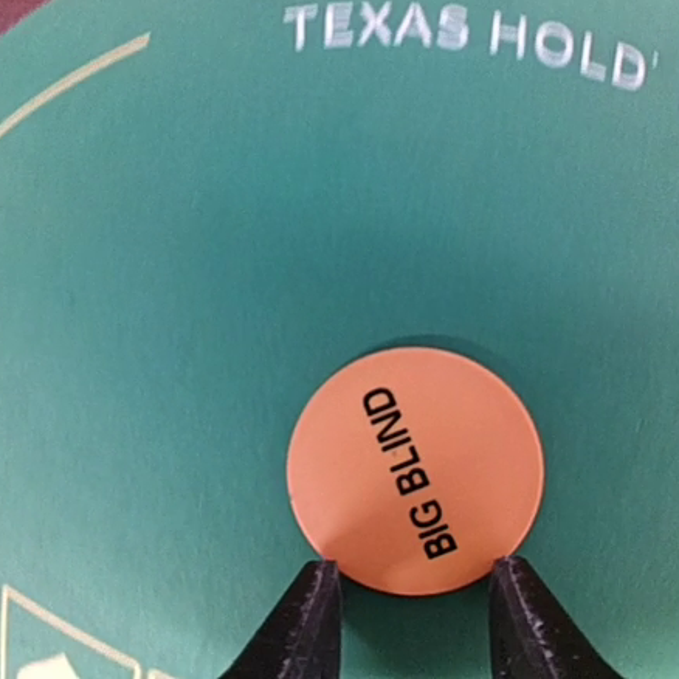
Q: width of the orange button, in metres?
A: 0.048 metres.
